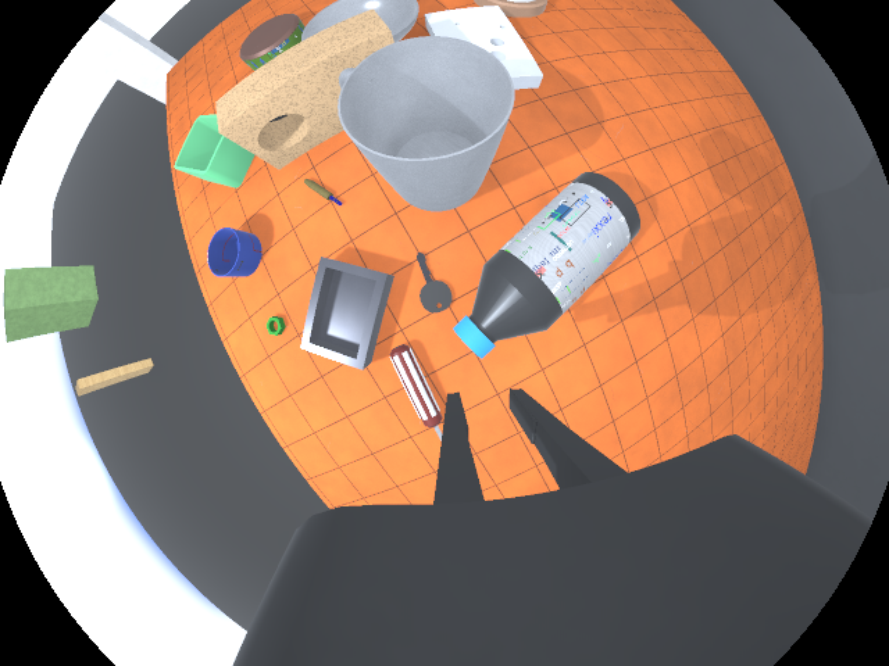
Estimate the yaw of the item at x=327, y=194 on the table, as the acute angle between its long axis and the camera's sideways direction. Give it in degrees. about 37 deg
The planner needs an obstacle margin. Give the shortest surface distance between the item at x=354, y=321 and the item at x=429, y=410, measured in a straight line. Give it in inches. about 0.6 inches
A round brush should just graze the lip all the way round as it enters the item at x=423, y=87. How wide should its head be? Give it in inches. about 3.5 inches
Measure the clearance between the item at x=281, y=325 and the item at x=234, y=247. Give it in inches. about 2.0 inches
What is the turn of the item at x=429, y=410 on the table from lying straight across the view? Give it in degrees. about 66 deg
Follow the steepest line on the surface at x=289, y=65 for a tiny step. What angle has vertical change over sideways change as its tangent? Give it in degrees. about 0 deg
